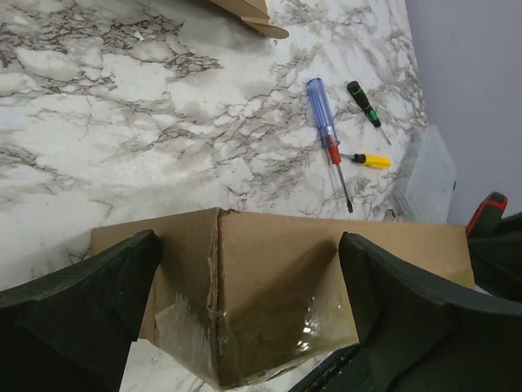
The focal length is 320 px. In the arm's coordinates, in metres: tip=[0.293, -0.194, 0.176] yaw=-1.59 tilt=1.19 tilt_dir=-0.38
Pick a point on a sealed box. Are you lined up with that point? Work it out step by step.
Sealed box: at (277, 278)
Spot straight below the gripper: (249, 240)
Offset right in the picture ≈ -0.002 m
Offset up in the picture ≈ -0.016 m
Picture right, in the arm's axes = (cos(yaw), sin(yaw)) = (cos(-1.59), sin(-1.59)) = (-0.019, -1.000)
Picture up, in the arm's axes = (-sin(yaw), cos(yaw)) = (1.000, -0.019)
Move = offset right × picture right + offset up × picture up = -0.002 × (-0.019, -1.000) + (-0.016) × (1.000, -0.019) = (-0.016, 0.002) m
Target = tip + move = (0.293, -0.194) + (-0.016, 0.002) = (0.277, -0.192) m
Distance to move = √((-0.016)² + 0.002²) = 0.016 m
Lined up (within 0.02 m)? 0.016 < 0.02, so yes
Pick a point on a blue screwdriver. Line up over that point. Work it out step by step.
Blue screwdriver: at (326, 122)
Spot straight below the gripper: (249, 240)
Offset right in the picture ≈ 0.247 m
Offset up in the picture ≈ 0.175 m
Picture right, in the arm's axes = (cos(yaw), sin(yaw)) = (cos(-1.59), sin(-1.59)) = (-0.019, -1.000)
Picture up, in the arm's axes = (-sin(yaw), cos(yaw)) = (1.000, -0.019)
Move = offset right × picture right + offset up × picture up = 0.247 × (-0.019, -1.000) + 0.175 × (1.000, -0.019) = (0.170, -0.250) m
Target = tip + move = (0.293, -0.194) + (0.170, -0.250) = (0.463, -0.444) m
Distance to move = √(0.170² + (-0.250)²) = 0.302 m
Lined up before moving (within 0.02 m)? 0.302 ≥ 0.02, so no
